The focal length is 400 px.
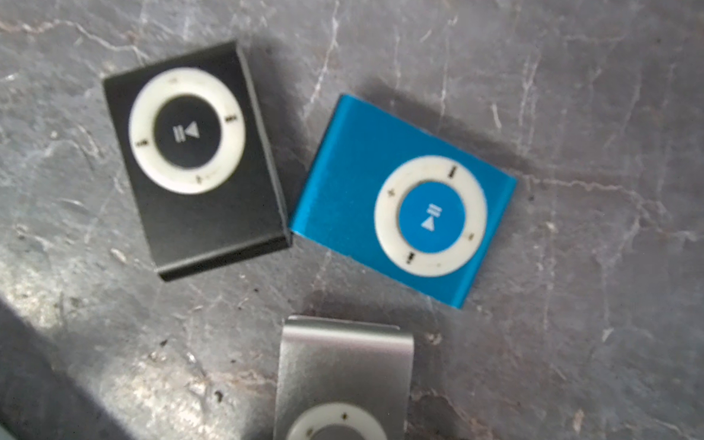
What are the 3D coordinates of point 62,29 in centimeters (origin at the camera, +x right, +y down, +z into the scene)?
(-6.4, -3.9, 9.1)

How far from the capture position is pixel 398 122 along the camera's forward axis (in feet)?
0.265

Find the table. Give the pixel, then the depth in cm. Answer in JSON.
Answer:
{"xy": [649, 98], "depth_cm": 9.4}

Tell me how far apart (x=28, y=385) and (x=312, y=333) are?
71 millimetres

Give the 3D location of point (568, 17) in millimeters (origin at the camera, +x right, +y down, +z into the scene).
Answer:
(48, -41, 93)

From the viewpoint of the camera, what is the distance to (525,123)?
0.093 metres

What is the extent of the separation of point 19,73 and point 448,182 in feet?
0.317

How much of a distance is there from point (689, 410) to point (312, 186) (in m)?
0.104

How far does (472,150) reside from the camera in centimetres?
9.3

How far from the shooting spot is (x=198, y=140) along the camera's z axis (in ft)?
0.262

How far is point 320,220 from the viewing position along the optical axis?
81mm

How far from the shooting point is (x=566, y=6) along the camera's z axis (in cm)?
9.3

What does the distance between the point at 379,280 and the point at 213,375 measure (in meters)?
0.045

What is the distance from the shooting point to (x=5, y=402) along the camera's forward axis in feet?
0.301

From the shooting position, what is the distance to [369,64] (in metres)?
0.092
